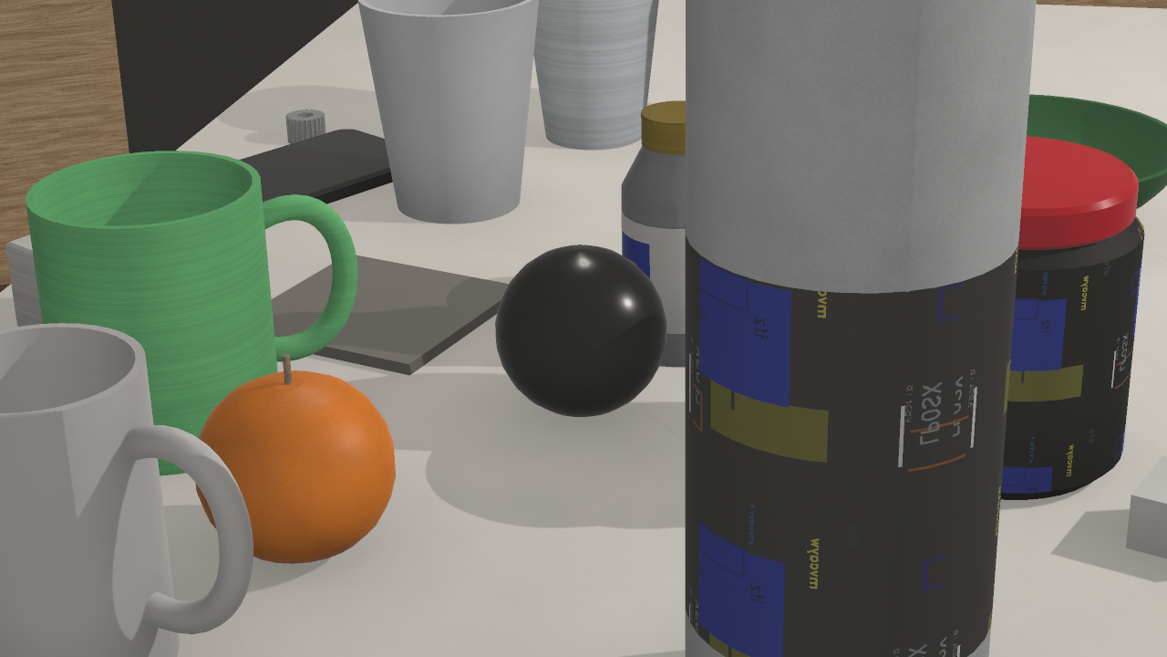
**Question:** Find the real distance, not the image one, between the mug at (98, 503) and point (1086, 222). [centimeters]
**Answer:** approx 33.4 cm

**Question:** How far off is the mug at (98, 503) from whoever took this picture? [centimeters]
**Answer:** About 58.2 cm.

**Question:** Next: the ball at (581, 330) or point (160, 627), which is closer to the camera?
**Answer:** Point (160, 627) is closest.

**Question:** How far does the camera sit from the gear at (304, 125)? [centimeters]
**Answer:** Close to 109.3 cm.

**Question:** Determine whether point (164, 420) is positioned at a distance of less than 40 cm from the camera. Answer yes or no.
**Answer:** No

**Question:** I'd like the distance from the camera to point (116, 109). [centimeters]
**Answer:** Roughly 337.7 cm from the viewpoint.

